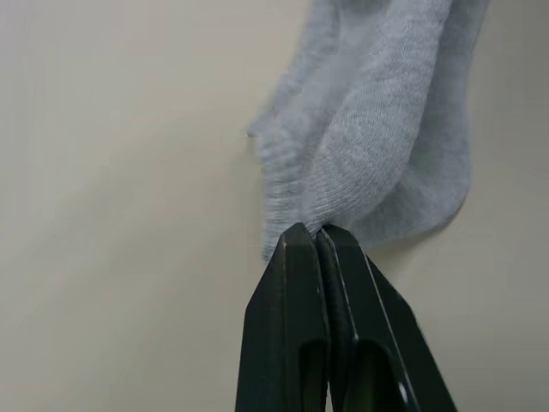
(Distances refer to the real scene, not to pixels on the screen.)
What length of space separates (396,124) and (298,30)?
0.338 ft

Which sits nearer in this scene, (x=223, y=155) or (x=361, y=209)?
(x=361, y=209)

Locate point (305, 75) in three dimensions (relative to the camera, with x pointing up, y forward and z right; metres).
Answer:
(0.058, 0.151, 0.015)

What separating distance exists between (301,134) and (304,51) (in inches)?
2.39

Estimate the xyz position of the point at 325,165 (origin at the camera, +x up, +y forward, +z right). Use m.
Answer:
(0.012, 0.102, 0.016)

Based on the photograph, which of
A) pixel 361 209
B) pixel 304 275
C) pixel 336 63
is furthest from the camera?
pixel 336 63

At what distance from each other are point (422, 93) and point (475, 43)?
4.9 cm

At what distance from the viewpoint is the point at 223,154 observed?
0.528ft

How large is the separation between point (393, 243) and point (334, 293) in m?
0.06

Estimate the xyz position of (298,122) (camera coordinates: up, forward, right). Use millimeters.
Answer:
(31, 125, 10)

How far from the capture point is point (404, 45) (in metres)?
0.12

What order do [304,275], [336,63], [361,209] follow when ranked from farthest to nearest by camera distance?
1. [336,63]
2. [361,209]
3. [304,275]

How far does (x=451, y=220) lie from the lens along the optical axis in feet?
0.40

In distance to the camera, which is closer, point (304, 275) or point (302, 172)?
point (304, 275)

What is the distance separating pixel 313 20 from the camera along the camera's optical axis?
16.1 cm

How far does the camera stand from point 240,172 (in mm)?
154

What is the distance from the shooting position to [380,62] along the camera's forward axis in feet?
0.39

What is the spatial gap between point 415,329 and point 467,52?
125 mm

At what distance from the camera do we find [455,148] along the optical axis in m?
0.12

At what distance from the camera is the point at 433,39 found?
122mm

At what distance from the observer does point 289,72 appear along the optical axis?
6.13 inches

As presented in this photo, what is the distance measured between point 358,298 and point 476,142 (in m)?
0.10
